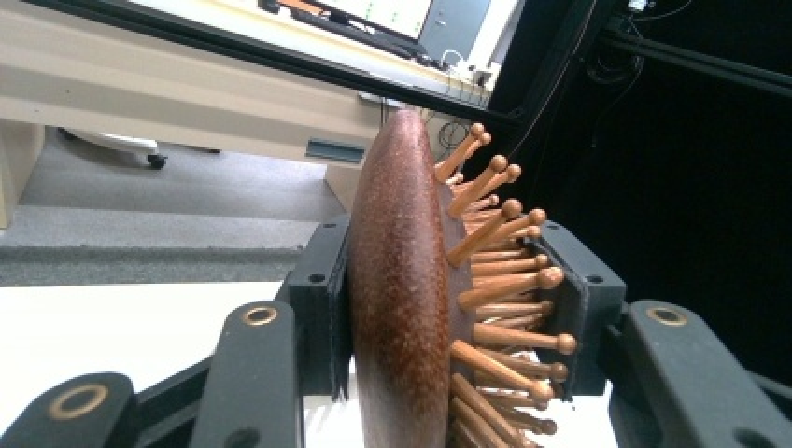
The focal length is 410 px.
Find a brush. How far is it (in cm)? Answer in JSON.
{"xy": [400, 280], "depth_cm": 7.1}
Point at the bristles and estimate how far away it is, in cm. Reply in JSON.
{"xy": [509, 252], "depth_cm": 10.0}
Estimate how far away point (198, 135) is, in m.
1.21
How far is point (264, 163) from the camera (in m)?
1.99
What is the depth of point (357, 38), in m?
1.37
